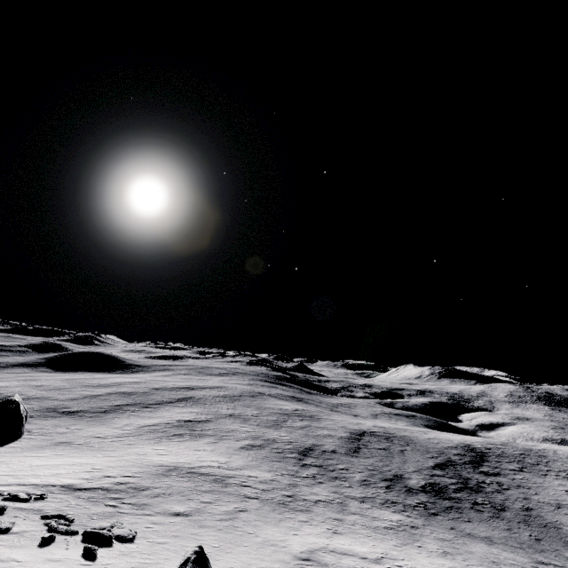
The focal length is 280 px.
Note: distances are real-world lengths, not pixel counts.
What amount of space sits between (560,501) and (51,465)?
53.8 metres

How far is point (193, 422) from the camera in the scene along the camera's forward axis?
5081 centimetres

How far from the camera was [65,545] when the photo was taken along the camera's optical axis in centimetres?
1164

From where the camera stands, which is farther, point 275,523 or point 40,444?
point 40,444

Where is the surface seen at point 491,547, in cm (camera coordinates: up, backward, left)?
(-2169, -2341, -1708)

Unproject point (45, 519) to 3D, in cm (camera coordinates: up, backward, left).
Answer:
(-1152, -1389, 1166)

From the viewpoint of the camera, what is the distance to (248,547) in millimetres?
14906

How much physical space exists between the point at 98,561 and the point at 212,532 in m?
6.74

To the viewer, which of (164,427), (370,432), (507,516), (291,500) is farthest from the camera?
(370,432)

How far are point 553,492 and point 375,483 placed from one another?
78.5 feet

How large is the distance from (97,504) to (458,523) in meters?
30.3

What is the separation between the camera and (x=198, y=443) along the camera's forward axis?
127 ft

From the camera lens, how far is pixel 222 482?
24.4 metres

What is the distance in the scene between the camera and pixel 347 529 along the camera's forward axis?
67.3 ft

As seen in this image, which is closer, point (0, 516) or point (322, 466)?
point (0, 516)

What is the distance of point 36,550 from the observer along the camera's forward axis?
10.8 metres

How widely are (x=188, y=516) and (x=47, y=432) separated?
39.3 metres

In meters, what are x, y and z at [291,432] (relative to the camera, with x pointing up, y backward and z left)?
(-25.35, -48.44, -1.29)

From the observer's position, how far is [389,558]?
56.9 ft

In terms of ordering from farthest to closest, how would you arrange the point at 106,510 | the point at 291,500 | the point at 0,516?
the point at 291,500 → the point at 106,510 → the point at 0,516

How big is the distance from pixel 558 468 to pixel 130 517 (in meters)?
60.5

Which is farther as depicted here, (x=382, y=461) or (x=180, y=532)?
(x=382, y=461)

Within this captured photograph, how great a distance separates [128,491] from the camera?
1981 centimetres
